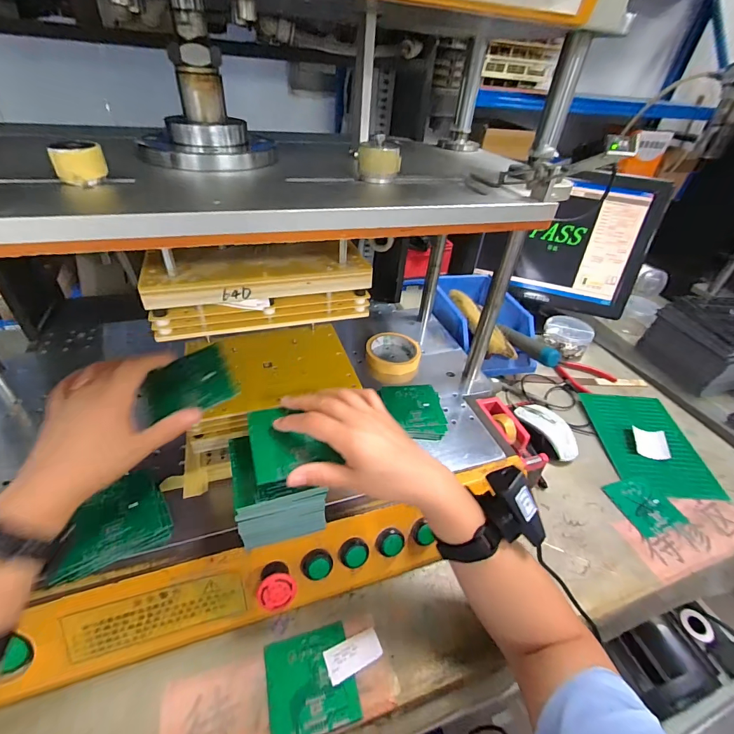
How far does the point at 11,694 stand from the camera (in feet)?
1.069

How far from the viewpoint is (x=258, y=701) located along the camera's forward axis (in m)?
0.353

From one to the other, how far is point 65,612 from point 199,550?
11.4cm

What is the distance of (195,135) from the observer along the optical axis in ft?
1.208

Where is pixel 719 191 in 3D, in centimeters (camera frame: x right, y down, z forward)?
(87.5, -43.7, 93.4)

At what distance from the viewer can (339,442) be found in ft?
1.065

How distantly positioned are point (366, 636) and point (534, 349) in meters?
0.512

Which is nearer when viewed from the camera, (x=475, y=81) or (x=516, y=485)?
(x=516, y=485)

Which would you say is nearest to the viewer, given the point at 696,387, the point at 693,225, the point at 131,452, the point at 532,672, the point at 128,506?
the point at 131,452

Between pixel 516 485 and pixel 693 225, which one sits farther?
pixel 693 225

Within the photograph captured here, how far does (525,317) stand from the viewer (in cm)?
74.2

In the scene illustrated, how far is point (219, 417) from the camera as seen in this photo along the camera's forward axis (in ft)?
1.343

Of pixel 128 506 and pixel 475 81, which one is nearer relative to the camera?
pixel 128 506

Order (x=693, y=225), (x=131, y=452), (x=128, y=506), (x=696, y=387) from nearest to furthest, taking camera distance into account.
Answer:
(x=131, y=452) → (x=128, y=506) → (x=696, y=387) → (x=693, y=225)

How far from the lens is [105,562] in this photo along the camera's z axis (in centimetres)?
35.7

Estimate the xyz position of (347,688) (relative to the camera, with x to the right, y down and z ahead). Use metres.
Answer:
(-0.019, 0.309, 0.363)

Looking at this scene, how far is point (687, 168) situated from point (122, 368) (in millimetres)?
1462

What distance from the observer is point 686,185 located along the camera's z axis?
103.6cm

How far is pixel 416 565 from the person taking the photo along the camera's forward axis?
440 millimetres

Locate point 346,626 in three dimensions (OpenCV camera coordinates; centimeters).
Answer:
(-2.3, 27.7, 40.5)

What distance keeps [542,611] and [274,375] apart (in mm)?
361

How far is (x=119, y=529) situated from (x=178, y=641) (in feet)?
0.415

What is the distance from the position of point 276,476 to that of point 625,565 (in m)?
0.462
